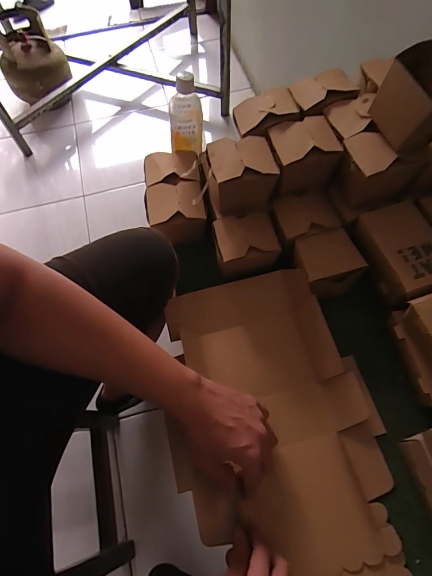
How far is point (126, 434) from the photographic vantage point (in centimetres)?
91.6

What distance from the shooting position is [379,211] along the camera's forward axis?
0.560m

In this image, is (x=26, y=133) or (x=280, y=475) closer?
(x=280, y=475)

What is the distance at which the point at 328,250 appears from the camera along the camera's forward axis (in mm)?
564

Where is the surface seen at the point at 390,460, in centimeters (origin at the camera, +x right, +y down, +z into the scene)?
(25.0, 24.7, 49.6)

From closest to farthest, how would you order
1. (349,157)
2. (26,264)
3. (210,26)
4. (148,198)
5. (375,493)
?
(26,264)
(375,493)
(349,157)
(148,198)
(210,26)

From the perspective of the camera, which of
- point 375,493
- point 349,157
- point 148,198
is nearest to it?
point 375,493

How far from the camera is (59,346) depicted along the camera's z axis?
37.6cm

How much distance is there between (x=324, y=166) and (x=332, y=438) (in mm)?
418

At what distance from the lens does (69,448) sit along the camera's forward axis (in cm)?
89.0

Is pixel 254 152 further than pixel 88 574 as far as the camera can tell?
No

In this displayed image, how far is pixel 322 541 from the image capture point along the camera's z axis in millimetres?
455

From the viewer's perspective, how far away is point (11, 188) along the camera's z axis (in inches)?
60.42

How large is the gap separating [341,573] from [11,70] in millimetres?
1881

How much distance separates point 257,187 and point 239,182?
3.6 centimetres

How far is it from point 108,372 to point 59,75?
145.3 cm

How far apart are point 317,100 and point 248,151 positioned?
0.567 ft

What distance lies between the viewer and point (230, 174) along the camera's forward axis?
0.514 m

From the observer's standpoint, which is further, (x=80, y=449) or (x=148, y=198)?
(x=80, y=449)

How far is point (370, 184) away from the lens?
1.779ft

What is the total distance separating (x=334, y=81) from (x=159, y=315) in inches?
19.76

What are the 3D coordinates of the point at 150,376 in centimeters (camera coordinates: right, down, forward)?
(-7.5, 10.3, 39.9)

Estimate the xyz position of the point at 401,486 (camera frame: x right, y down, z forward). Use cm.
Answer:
(25.8, 27.5, 47.9)
